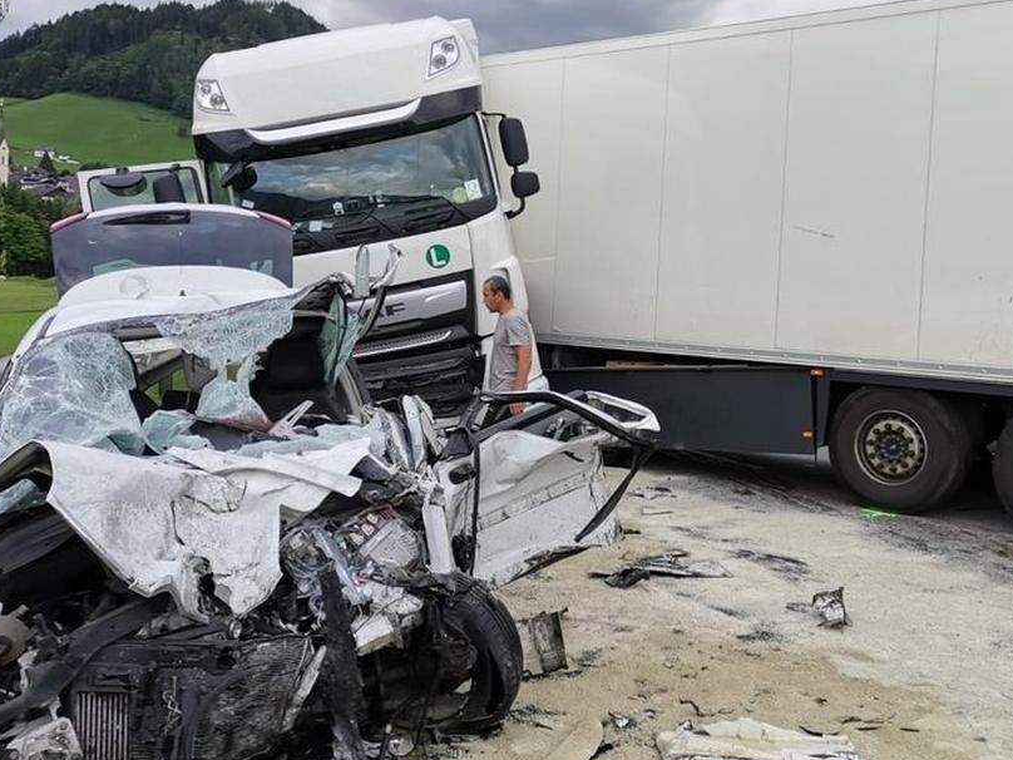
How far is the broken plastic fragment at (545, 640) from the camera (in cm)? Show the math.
Endpoints: (537, 613), (548, 674)
True size ≈ 26.8 cm
Apparent size = √((548 - 537)² + (674 - 613)²) = 62 px
Focal length ≈ 1080 px
Distance = focal length × true size / apparent size = 1080 × 26.8 / 62 = 466.8 cm
